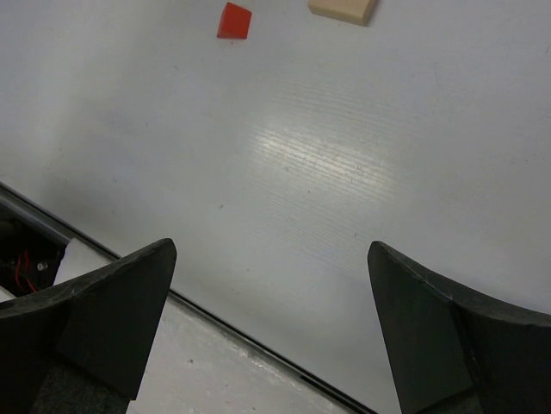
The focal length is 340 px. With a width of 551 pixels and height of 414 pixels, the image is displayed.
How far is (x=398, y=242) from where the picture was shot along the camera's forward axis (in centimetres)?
28.7

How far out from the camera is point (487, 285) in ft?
0.852

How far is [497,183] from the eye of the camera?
0.855ft

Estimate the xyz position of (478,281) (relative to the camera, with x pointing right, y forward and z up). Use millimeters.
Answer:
(153, 262, -60)

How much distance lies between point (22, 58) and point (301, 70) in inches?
18.38

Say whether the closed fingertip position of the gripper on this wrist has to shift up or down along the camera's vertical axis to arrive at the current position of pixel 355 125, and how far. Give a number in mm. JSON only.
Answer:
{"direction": "up", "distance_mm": 91}

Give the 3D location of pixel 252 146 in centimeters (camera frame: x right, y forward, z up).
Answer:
(-3.1, 34.8, 6.0)

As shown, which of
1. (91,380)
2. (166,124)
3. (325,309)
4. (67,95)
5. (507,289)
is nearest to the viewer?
(91,380)

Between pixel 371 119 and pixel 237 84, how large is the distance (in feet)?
0.491

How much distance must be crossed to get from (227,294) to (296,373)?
4.03 inches

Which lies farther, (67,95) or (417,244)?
(67,95)

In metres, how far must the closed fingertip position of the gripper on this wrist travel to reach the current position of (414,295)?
0.069

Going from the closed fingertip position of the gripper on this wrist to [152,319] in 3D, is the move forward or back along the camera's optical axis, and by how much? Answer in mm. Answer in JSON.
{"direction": "back", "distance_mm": 23}

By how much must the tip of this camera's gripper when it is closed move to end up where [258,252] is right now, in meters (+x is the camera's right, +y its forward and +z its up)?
(-0.019, 0.190, -0.029)

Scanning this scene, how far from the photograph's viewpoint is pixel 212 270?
14.16 inches

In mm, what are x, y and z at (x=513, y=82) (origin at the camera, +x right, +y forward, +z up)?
(179, 260, 95)

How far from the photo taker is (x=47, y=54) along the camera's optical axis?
0.492 meters

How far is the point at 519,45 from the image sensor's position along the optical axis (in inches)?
10.22

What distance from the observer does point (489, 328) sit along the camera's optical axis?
61 millimetres

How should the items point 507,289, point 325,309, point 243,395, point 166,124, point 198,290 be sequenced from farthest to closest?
point 166,124, point 198,290, point 243,395, point 325,309, point 507,289

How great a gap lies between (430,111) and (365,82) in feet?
0.207

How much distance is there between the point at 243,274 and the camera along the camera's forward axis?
345 millimetres

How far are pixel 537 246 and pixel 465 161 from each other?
0.266ft

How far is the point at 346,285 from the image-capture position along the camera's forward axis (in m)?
0.303

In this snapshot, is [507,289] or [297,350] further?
[297,350]

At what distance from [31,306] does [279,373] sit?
0.945ft

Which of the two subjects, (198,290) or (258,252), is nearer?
(258,252)
